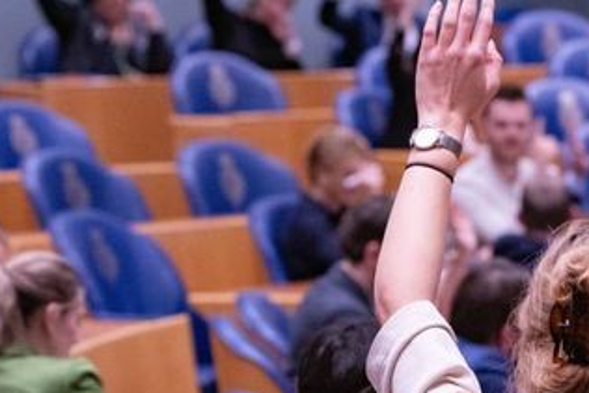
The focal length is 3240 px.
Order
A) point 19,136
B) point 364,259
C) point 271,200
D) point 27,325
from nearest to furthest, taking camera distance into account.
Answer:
point 27,325 < point 364,259 < point 271,200 < point 19,136

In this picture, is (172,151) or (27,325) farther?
(172,151)

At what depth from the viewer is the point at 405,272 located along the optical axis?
3.35 m

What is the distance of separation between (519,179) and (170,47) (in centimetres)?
726

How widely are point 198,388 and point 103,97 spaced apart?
22.6 feet

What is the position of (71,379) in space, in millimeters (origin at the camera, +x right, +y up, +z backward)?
(-439, -360, -6387)

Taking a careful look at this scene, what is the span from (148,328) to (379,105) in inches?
263

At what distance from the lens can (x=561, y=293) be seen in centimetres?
309

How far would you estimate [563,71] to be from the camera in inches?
646

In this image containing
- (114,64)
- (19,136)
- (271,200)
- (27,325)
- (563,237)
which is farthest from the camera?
(114,64)

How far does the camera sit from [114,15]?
55.3ft

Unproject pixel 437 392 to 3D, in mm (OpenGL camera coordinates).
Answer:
(144, -197, -3263)

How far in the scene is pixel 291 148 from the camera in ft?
47.8

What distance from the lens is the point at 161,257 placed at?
405 inches

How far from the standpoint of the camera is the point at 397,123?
14223mm

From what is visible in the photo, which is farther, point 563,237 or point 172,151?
point 172,151

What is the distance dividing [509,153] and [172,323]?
8.42 ft

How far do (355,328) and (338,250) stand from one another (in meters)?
5.47

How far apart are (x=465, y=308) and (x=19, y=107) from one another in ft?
22.3

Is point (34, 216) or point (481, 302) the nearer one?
point (481, 302)

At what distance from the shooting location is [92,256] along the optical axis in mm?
10212

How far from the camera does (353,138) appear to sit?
10.4m

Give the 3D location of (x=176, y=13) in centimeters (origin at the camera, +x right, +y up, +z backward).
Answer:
(-72, 111, -1967)
